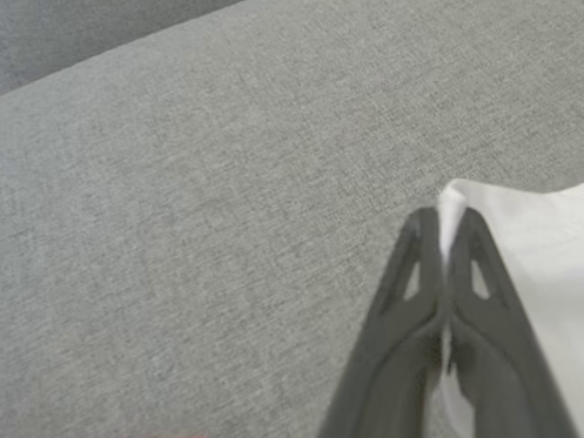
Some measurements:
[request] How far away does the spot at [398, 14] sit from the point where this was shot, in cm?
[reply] about 22.8 cm
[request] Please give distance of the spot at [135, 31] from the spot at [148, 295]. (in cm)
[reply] about 23.9 cm
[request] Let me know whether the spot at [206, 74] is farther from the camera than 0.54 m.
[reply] no
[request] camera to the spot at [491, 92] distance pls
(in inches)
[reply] about 7.6 in
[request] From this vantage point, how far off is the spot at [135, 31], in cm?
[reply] about 37.5 cm
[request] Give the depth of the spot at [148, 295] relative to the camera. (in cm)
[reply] about 18.7 cm
